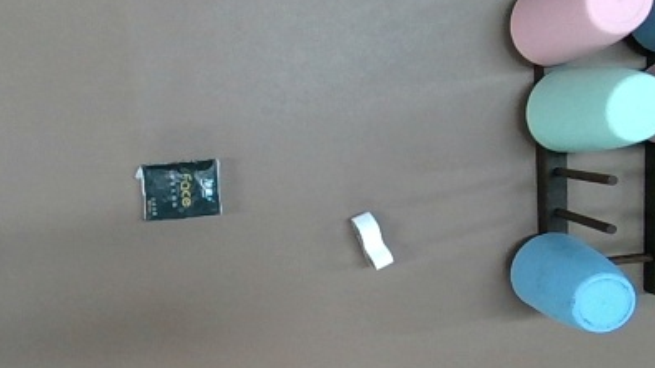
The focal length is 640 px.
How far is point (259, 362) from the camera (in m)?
0.664
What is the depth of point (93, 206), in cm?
63.7
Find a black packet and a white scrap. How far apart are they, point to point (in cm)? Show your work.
Black packet: pixel (183, 191), depth ≈ 62.7 cm
White scrap: pixel (372, 241), depth ≈ 61.7 cm
Difference across the image ≈ 18.9 cm
Depth difference = 62.7 − 61.7 = 1.0 cm
Total distance = √(difference across the image² + depth difference²) = √(18.9² + 1.0²) = 18.9 cm
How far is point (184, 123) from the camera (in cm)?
61.9
